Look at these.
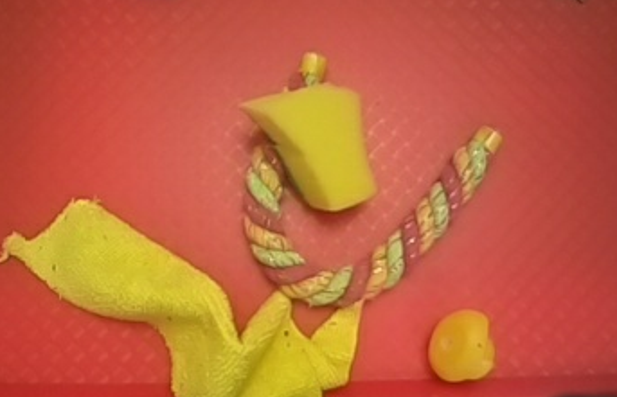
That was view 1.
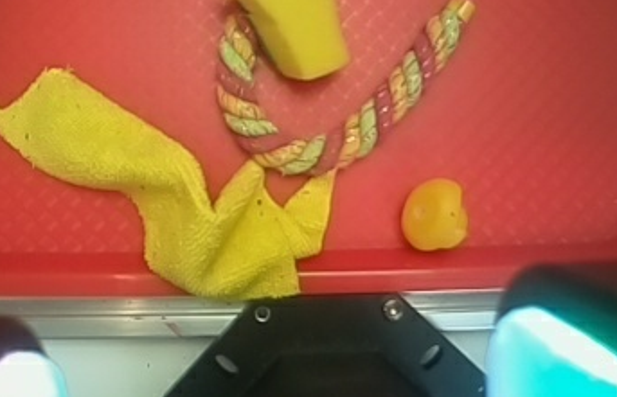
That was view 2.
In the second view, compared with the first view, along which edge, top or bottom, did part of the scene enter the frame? bottom
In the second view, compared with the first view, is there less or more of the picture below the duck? more
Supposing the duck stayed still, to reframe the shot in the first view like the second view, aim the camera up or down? down
